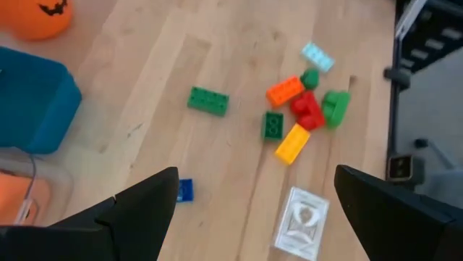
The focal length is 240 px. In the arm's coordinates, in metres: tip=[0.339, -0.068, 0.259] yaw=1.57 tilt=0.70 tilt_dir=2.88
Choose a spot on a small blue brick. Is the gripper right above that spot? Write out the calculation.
Small blue brick: pixel (185, 190)
Going straight down, the gripper lands at: (204, 200)
Offset right in the image ≈ -0.029 m
Offset up in the image ≈ 0.013 m
Image right, in the arm's axes = (cos(yaw), sin(yaw)) = (cos(1.57), sin(1.57)) = (0.001, 1.000)
Image up, in the arm's axes = (-sin(yaw), cos(yaw)) = (-1.000, 0.001)
Move = offset right × image right + offset up × image up = -0.029 × (0.001, 1.000) + 0.013 × (-1.000, 0.001) = (-0.013, -0.029) m
Target = tip + move = (0.339, -0.068) + (-0.013, -0.029) = (0.326, -0.097) m
Distance to move = √((-0.013)² + (-0.029)²) = 0.032 m
Lined up (within 0.02 m)? 0.032 ≥ 0.02, so no
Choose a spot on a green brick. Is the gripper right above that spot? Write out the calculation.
Green brick: pixel (208, 100)
Going straight down, the gripper lands at: (204, 200)
Offset right in the image ≈ 0.000 m
Offset up in the image ≈ 0.156 m
Image right, in the arm's axes = (cos(yaw), sin(yaw)) = (cos(1.57), sin(1.57)) = (0.001, 1.000)
Image up, in the arm's axes = (-sin(yaw), cos(yaw)) = (-1.000, 0.001)
Move = offset right × image right + offset up × image up = 0.000 × (0.001, 1.000) + 0.156 × (-1.000, 0.001) = (-0.156, 0.000) m
Target = tip + move = (0.339, -0.068) + (-0.156, 0.000) = (0.183, -0.068) m
Distance to move = √((-0.156)² + 0.000²) = 0.156 m
Lined up (within 0.02 m)? 0.156 ≥ 0.02, so no
